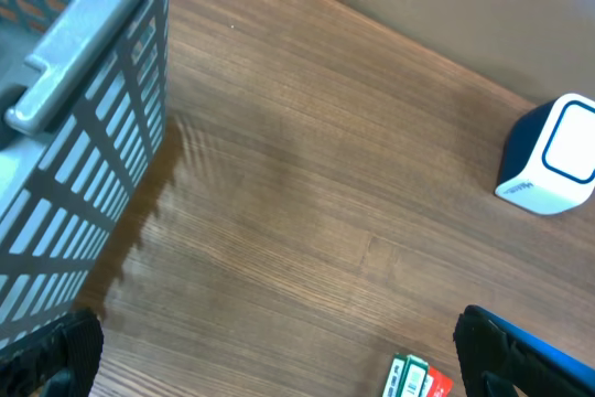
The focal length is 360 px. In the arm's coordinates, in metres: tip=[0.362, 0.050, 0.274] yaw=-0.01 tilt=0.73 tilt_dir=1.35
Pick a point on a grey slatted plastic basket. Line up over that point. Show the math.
Grey slatted plastic basket: at (45, 100)
Spot straight below the gripper: (227, 300)
Offset right in the picture ≈ -0.074 m
Offset up in the picture ≈ 0.068 m
Picture right, in the arm's axes = (cos(yaw), sin(yaw)) = (cos(-0.01), sin(-0.01)) = (1.000, -0.010)
Picture up, in the arm's axes = (-sin(yaw), cos(yaw)) = (0.010, 1.000)
Move = offset right × picture right + offset up × picture up = -0.074 × (1.000, -0.010) + 0.068 × (0.010, 1.000) = (-0.073, 0.069) m
New position = tip + move = (0.362, 0.050) + (-0.073, 0.069) = (0.289, 0.119) m
Distance to move = √((-0.073)² + 0.069²) = 0.100 m
Lined up already (within 0.02 m)? 0.100 ≥ 0.02, so no
